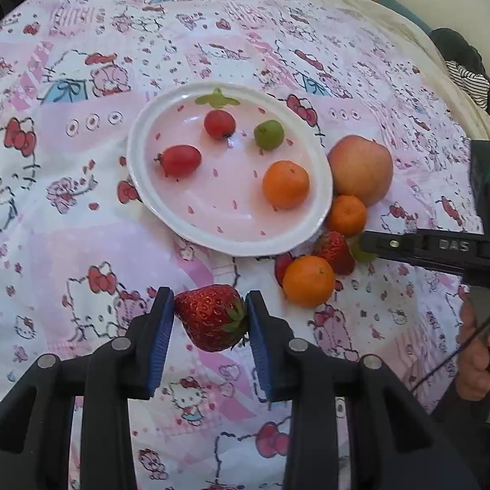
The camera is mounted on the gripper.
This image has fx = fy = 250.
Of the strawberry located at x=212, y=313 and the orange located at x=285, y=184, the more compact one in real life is the strawberry.
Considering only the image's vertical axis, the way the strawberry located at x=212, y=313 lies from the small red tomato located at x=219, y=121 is down.
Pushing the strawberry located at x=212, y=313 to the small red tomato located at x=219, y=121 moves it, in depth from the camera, farther
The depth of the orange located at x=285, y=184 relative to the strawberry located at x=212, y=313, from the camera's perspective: farther.
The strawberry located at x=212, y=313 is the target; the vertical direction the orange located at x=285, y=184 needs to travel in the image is down.
